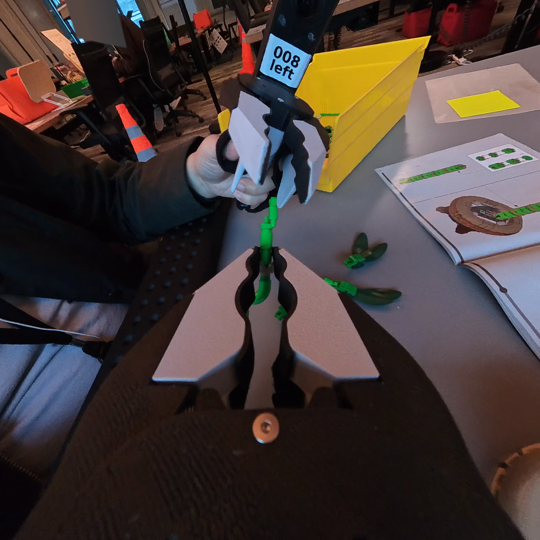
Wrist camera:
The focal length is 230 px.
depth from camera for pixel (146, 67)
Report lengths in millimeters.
2456 mm

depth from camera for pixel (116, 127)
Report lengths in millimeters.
1986 mm

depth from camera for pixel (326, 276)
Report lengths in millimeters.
247 mm

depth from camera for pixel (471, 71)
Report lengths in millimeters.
472 mm

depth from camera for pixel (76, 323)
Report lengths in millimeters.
287 mm

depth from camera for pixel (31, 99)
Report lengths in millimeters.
1912 mm

